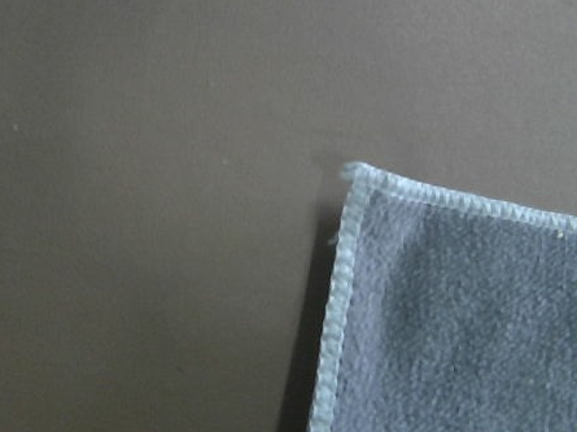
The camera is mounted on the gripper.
- So how far away from us is the spot at pixel (87, 108) in this picture?
- 7 in
- Looking at this photo, what's the depth of the spot at pixel (71, 33)?
- 7 in
- Say whether the spot at pixel (441, 254) is located less than 15 in from the camera that shot this.
- yep
- Please report the distance between the lens and the spot at pixel (527, 347).
- 7 in
- So how far is the spot at pixel (441, 254) from the spot at pixel (433, 166)?
- 1 in
